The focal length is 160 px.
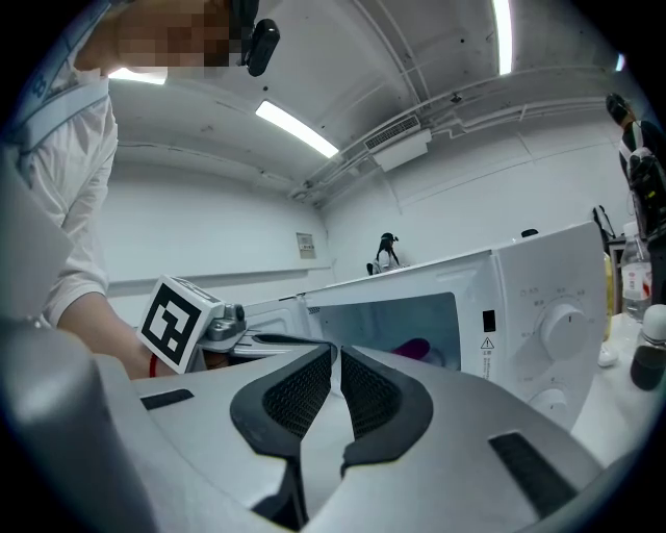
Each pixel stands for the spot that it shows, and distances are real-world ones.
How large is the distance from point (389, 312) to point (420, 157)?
302.4 centimetres

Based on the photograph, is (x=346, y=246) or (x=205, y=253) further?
(x=346, y=246)

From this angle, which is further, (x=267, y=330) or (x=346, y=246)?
(x=346, y=246)

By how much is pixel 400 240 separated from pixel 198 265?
3.029m

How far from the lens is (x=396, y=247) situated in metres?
2.638

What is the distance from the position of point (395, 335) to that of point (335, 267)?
2.975 m

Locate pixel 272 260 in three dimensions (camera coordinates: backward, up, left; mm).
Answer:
(-2411, 116, 983)

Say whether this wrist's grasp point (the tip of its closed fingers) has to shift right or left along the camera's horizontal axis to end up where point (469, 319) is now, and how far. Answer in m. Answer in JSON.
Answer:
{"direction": "right", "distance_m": 0.143}

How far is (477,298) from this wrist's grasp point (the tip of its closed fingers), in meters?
0.147

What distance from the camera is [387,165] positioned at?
2286mm

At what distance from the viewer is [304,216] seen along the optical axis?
3145mm

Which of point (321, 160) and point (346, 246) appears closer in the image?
point (321, 160)

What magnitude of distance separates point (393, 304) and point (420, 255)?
92.12 inches

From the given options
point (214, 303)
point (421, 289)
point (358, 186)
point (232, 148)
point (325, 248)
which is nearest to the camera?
point (214, 303)

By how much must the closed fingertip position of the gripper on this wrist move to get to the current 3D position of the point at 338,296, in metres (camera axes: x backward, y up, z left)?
(-0.147, 0.007, -0.015)

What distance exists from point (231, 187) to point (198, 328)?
2805 mm

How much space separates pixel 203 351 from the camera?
9.5cm

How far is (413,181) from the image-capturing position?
2.362m

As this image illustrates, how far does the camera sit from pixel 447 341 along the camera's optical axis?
1.062 feet

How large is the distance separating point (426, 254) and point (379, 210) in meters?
1.149

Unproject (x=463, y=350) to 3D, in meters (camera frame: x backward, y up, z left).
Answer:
(-0.128, -0.088, -0.138)

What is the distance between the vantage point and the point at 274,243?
249.9cm

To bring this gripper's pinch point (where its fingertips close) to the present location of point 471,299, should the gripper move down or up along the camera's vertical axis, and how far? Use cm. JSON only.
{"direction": "up", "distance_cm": 2.3}

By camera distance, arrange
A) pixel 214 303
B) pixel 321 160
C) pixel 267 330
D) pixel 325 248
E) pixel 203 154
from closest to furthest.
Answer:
pixel 214 303
pixel 267 330
pixel 203 154
pixel 321 160
pixel 325 248

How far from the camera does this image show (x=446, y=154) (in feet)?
6.428

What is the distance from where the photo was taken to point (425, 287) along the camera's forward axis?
158 mm

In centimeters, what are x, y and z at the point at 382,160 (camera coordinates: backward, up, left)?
(-218.1, 171.7, -77.6)
